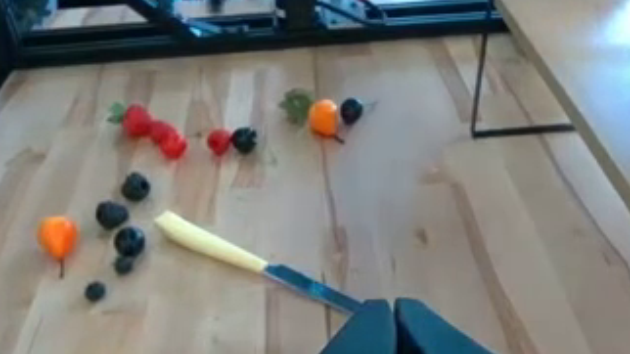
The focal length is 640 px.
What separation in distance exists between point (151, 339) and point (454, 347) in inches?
15.53

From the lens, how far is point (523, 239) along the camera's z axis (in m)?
0.50

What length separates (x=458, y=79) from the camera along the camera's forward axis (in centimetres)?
71.8

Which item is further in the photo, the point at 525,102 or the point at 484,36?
the point at 484,36

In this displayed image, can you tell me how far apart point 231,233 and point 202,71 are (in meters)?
0.30

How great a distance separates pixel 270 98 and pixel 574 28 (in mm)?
337

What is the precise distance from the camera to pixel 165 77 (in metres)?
0.76

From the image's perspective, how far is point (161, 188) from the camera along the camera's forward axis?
58.4cm

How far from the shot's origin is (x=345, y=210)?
54.4 centimetres

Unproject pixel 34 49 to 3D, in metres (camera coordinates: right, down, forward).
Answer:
(-0.340, -0.153, 0.800)

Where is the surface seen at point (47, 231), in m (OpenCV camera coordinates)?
(-0.210, 0.044, 0.508)

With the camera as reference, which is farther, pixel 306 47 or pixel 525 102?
pixel 306 47

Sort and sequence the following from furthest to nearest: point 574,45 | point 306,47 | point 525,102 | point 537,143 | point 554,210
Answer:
1. point 306,47
2. point 525,102
3. point 537,143
4. point 554,210
5. point 574,45

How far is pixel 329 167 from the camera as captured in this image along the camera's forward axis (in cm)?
59.7

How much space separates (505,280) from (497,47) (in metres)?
0.40

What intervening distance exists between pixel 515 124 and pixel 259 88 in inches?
11.07

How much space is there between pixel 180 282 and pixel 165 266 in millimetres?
24

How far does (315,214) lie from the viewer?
0.54m

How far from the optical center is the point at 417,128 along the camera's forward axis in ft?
2.10

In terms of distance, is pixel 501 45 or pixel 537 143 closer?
pixel 537 143

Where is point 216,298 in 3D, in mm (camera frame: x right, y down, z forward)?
(-73, 90, 470)

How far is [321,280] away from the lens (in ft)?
1.57

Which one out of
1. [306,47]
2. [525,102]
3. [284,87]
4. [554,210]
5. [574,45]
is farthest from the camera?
[306,47]
